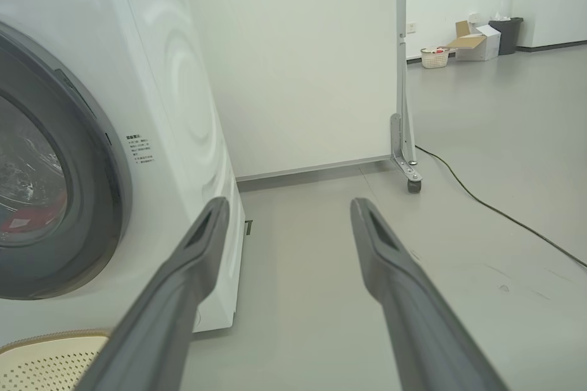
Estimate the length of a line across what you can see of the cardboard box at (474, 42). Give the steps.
True span ≈ 35.3 cm
Edge pixels: (455, 39), (499, 46)
Span in pixels = √((499 − 455)² + (46 − 39)²) = 45 px
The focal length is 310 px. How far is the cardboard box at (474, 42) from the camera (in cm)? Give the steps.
Distance = focal length × true span ÷ span in pixels = 310 × 35.3 ÷ 45 = 243.2 cm
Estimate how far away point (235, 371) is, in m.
0.564
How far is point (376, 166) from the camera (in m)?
1.169
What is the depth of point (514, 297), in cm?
58.9
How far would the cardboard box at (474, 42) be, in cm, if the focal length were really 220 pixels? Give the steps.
Distance = focal length × true span ÷ span in pixels = 220 × 35.3 ÷ 45 = 172.6 cm
